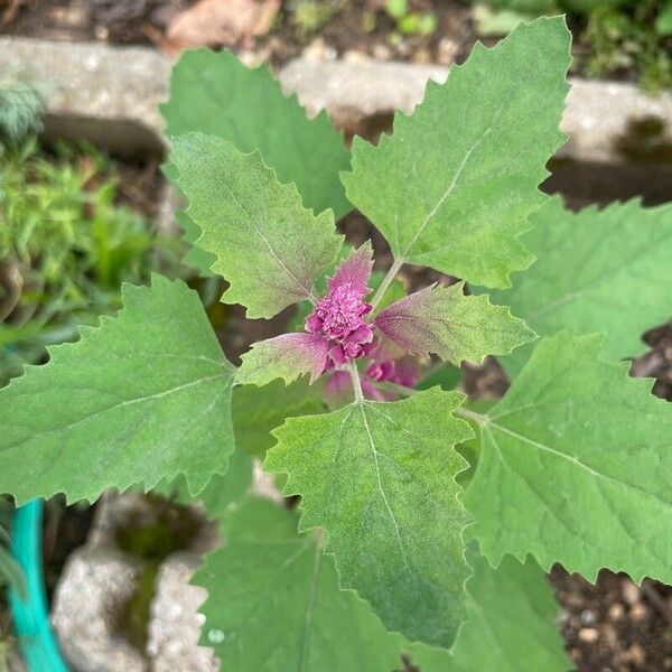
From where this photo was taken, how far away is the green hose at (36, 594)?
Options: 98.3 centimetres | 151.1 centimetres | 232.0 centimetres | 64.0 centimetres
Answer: 64.0 centimetres
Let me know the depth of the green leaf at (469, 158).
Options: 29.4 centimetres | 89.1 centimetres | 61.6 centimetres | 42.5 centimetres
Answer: 42.5 centimetres
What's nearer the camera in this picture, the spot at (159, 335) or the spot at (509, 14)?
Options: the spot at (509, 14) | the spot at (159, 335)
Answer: the spot at (159, 335)
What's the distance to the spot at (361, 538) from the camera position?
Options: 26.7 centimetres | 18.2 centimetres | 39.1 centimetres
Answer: 39.1 centimetres
